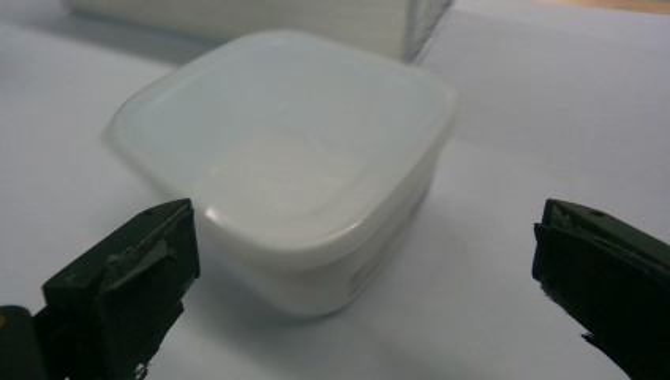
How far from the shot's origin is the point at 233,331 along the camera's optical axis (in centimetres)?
14.8

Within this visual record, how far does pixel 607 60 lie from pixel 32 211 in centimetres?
41.9

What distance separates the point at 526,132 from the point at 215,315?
8.50 inches

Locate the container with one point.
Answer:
(293, 149)

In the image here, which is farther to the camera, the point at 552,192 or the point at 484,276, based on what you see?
the point at 552,192

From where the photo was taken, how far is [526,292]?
0.154m

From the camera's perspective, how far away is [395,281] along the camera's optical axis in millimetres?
161

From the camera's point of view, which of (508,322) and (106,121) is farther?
(106,121)

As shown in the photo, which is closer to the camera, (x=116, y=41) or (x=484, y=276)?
(x=484, y=276)

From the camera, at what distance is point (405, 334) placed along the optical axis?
144mm

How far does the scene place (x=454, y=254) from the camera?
0.169 meters

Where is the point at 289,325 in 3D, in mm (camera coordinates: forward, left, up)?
(149, 19, -59)

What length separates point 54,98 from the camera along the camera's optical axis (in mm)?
268

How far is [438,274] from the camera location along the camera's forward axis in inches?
6.37

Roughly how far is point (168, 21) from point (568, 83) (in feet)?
1.178

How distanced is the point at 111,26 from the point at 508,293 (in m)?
0.424

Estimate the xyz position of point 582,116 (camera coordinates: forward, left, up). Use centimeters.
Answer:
(23.5, -17.1, 5.0)

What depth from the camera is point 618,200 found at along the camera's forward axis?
18.7 centimetres
